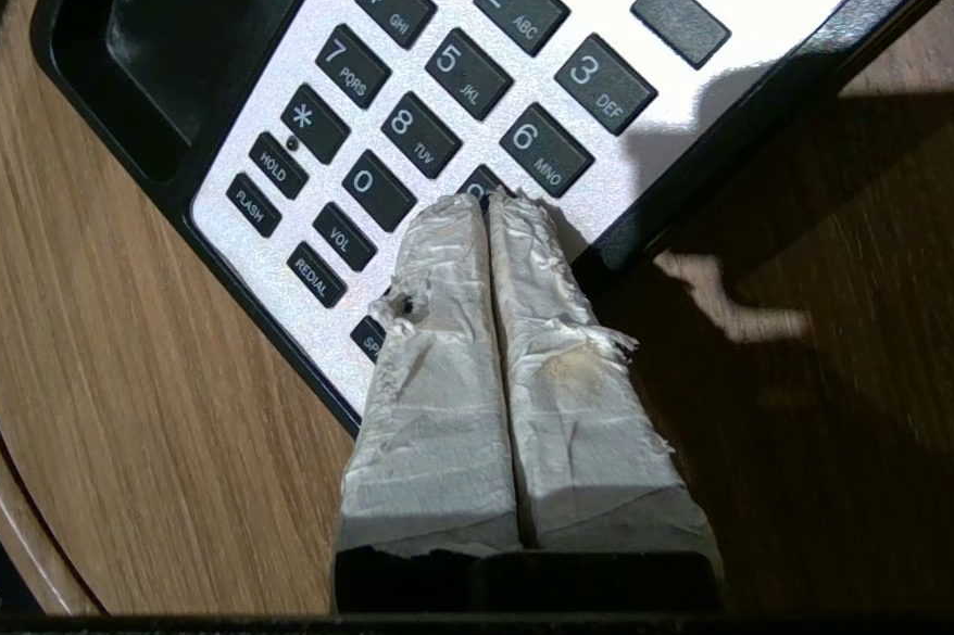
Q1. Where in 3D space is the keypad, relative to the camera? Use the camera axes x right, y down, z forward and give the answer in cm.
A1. (0.8, -3.3, 12.0)

